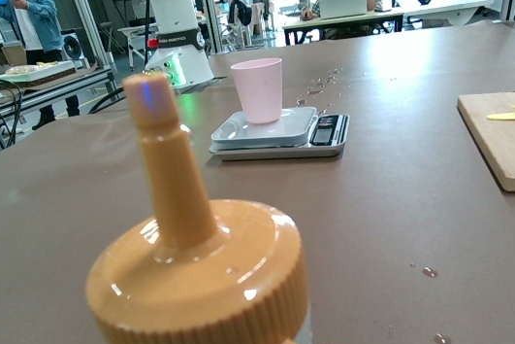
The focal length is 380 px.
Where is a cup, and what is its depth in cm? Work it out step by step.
Position in the image: (256, 77)
Endpoints: (238, 91), (281, 91)
Apparent size = 281 - 238 = 43 px
Real size ≈ 6.4 cm
Distance from the camera = focal length * real size / apparent size = 380 * 6.4 / 43 = 56.6 cm
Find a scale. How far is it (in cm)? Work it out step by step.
Position in the image: (304, 133)
Endpoints: (212, 135), (348, 131)
Apparent size = sqrt((348 - 212)^2 + (135 - 131)^2) = 136 px
Real size ≈ 20.1 cm
Distance from the camera = focal length * real size / apparent size = 380 * 20.1 / 136 = 56.2 cm
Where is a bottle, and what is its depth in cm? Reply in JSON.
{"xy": [198, 295], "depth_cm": 7.2}
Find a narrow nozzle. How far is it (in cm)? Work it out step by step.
Position in the image: (180, 201)
Endpoints: (150, 75), (191, 246)
Apparent size = sqrt((191 - 150)^2 + (246 - 75)^2) = 176 px
Real size ≈ 3.5 cm
Distance from the camera = focal length * real size / apparent size = 380 * 3.5 / 176 = 7.6 cm
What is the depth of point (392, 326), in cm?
26.3
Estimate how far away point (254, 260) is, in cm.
7.8
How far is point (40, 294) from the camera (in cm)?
34.5
